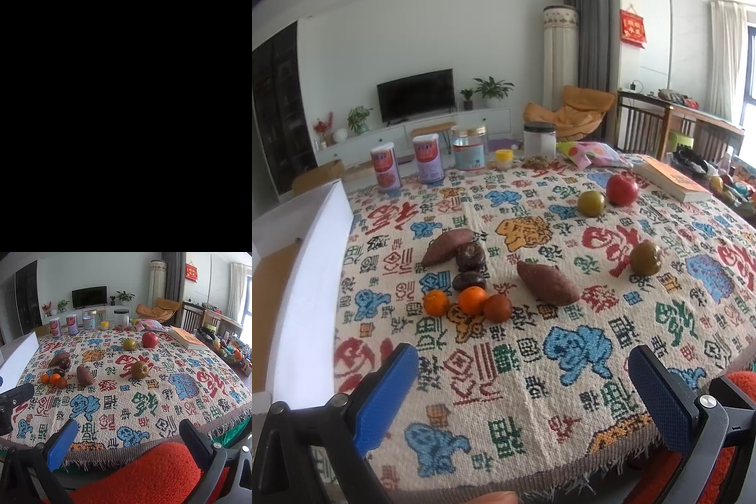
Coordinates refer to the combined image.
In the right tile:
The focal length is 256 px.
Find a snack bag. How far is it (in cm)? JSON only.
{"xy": [591, 154], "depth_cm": 61.3}
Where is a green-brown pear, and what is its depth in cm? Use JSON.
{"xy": [645, 258], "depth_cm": 31.9}
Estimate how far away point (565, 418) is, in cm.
20.7
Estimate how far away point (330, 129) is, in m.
2.013
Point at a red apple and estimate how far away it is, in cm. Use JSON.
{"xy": [622, 190], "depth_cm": 46.0}
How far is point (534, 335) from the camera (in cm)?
27.4
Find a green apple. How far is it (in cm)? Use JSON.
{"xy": [591, 203], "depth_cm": 43.2}
